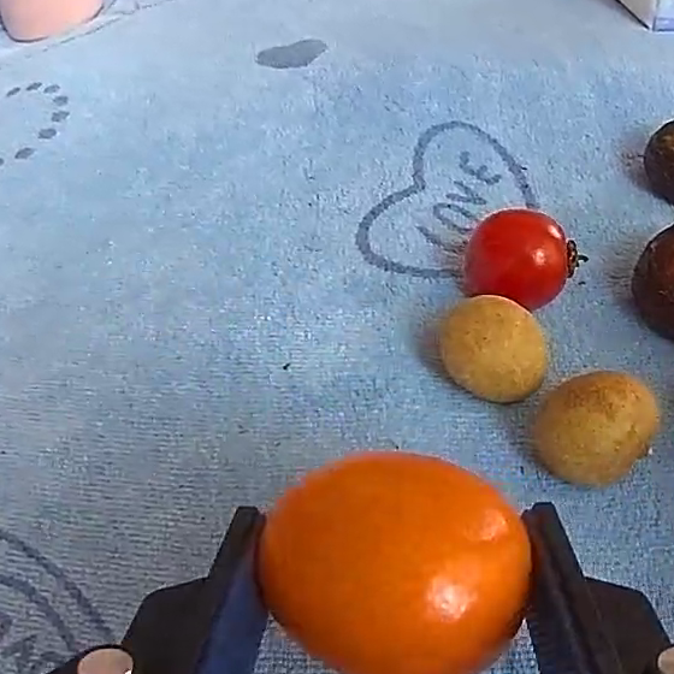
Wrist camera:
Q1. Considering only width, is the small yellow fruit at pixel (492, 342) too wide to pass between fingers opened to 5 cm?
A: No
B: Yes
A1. A

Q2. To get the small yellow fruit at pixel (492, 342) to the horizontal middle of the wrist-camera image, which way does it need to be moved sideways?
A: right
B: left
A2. B

